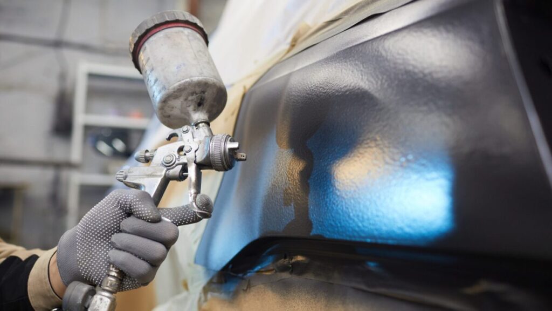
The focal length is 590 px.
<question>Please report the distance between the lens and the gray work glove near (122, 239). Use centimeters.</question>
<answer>62.2 centimeters</answer>
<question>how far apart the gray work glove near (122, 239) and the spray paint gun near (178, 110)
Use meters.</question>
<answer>0.156 meters</answer>
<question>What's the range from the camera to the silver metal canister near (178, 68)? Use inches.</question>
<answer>25.6 inches</answer>
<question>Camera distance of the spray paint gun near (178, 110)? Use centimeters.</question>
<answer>67.2 centimeters</answer>
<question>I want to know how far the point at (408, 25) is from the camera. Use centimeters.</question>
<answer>52.9 centimeters</answer>
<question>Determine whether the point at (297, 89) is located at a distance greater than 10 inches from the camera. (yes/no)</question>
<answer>yes</answer>
